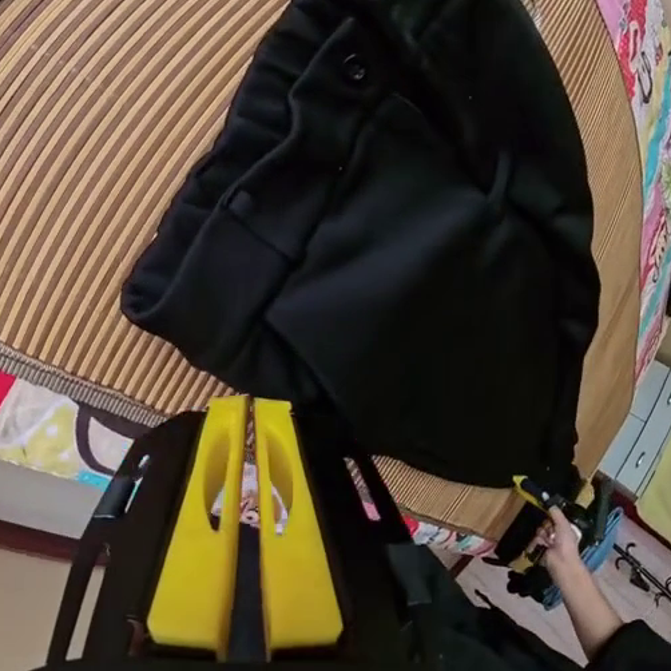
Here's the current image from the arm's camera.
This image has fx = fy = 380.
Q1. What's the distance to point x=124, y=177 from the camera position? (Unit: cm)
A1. 17.4 cm from the camera.

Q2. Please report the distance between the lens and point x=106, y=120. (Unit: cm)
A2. About 15.8 cm from the camera.

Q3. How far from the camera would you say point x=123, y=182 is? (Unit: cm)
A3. It's roughly 17.4 cm from the lens.

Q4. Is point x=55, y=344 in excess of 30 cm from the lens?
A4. nope

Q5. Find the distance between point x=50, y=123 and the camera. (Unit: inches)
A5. Roughly 5.5 in.

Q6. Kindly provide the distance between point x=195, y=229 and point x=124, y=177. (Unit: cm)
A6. 4.9 cm or so.

